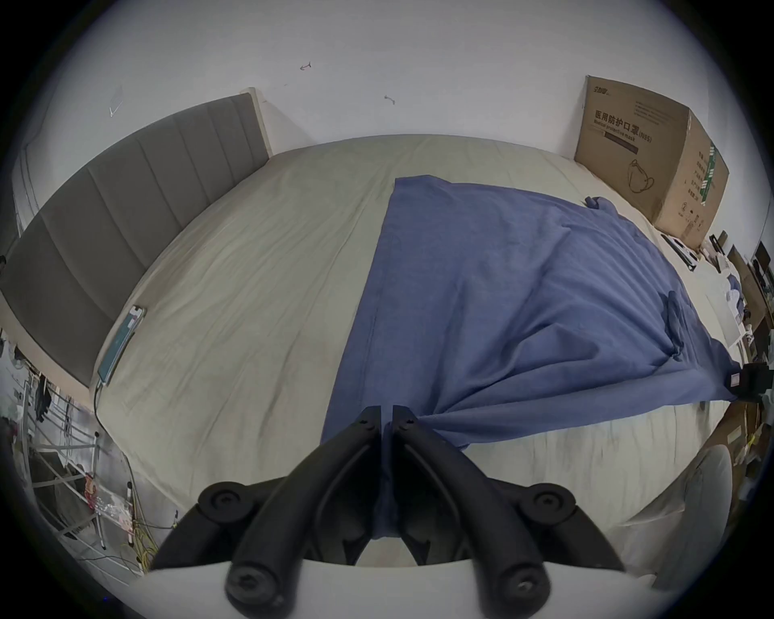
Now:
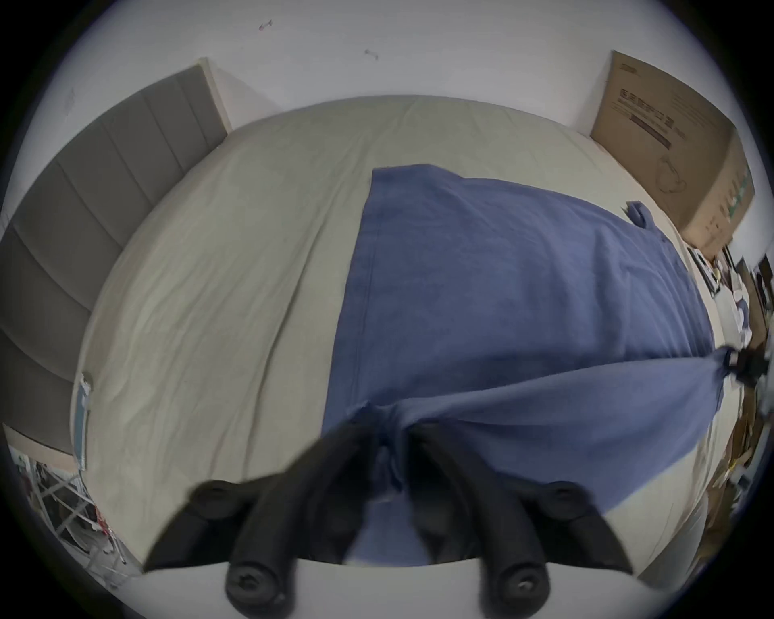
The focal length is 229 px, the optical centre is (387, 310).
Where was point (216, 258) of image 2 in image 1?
[293, 219]
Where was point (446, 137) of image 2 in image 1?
[445, 163]
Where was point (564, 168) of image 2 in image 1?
[532, 178]
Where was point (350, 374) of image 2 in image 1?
[386, 255]
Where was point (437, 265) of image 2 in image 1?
[433, 218]
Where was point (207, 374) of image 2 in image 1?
[289, 265]
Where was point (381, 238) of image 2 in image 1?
[402, 208]
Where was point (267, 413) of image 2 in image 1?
[334, 274]
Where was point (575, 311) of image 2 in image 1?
[521, 239]
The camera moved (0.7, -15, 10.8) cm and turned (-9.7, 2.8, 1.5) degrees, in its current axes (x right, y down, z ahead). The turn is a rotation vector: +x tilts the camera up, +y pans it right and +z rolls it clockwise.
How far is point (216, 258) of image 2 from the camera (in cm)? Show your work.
Same point in image 1: (293, 219)
Lens distortion: too large to triangulate
Depth by eye: about 20.4 cm
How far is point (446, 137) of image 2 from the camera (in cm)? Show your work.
Same point in image 1: (445, 163)
Lens distortion: too large to triangulate
Depth by eye: about 31.6 cm
